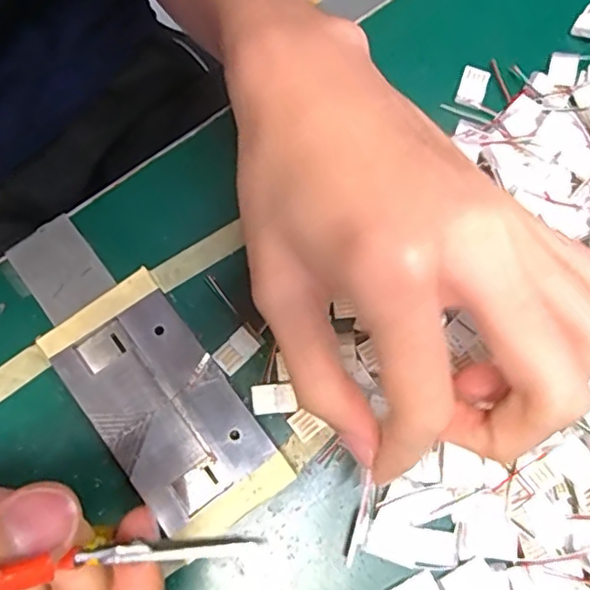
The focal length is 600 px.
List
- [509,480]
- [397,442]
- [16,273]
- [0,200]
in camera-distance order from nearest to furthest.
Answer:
[397,442], [509,480], [16,273], [0,200]

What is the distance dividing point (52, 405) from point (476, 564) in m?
0.170

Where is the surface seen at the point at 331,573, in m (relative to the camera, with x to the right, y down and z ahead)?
(0.014, 0.103, 0.220)

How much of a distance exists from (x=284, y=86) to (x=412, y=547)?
16.8 cm

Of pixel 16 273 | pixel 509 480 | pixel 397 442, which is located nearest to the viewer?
pixel 397 442

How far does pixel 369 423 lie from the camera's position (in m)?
0.184

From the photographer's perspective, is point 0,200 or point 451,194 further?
point 0,200

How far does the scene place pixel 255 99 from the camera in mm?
192

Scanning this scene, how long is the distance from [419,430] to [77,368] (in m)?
0.131

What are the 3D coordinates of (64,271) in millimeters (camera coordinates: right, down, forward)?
(-93, -9, 242)

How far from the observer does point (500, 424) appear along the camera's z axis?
16.4cm

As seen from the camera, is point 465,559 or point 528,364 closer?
point 528,364

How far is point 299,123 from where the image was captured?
0.581ft

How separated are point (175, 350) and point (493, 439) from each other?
0.120 m

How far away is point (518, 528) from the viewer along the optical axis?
0.216m

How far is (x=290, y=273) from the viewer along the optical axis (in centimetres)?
17.7

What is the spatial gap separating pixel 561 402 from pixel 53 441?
0.588ft

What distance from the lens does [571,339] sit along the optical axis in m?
0.154

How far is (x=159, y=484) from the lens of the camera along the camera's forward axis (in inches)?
8.53

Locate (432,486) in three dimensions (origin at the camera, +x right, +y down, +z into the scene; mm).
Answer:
(51, 71, 222)

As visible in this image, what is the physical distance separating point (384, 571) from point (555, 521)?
6.4 cm

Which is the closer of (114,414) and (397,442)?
(397,442)

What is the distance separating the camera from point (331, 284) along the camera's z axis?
17.7 centimetres
